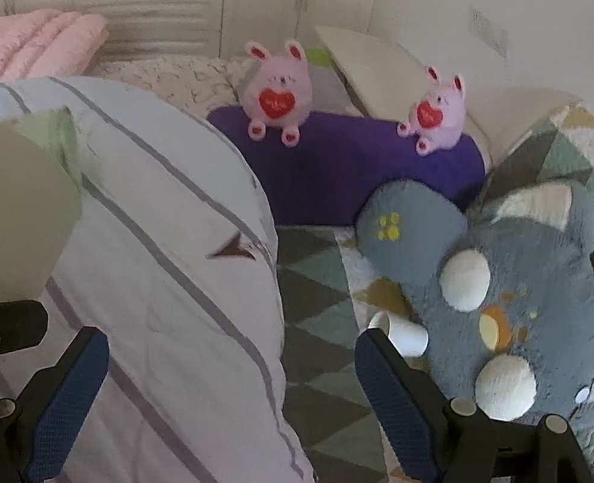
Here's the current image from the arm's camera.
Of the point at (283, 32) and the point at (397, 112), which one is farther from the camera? the point at (283, 32)
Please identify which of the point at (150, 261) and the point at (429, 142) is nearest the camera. the point at (150, 261)
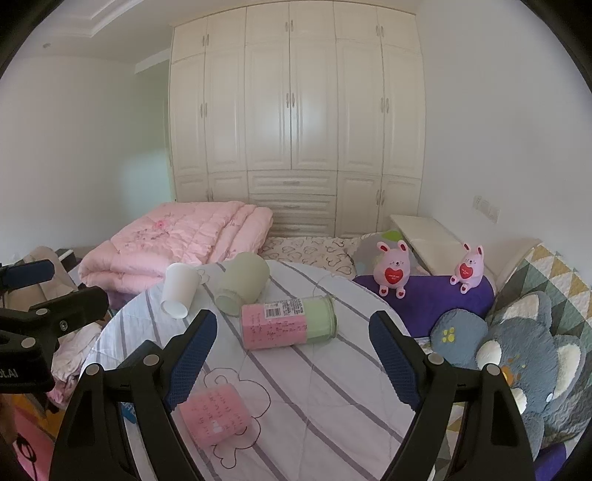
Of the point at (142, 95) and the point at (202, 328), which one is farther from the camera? the point at (142, 95)
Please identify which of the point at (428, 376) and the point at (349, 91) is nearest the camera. the point at (428, 376)
